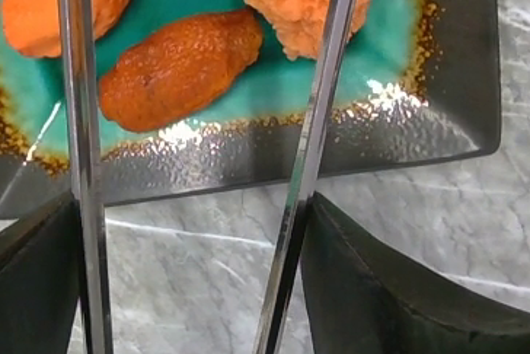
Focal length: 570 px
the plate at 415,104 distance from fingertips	98 millimeters
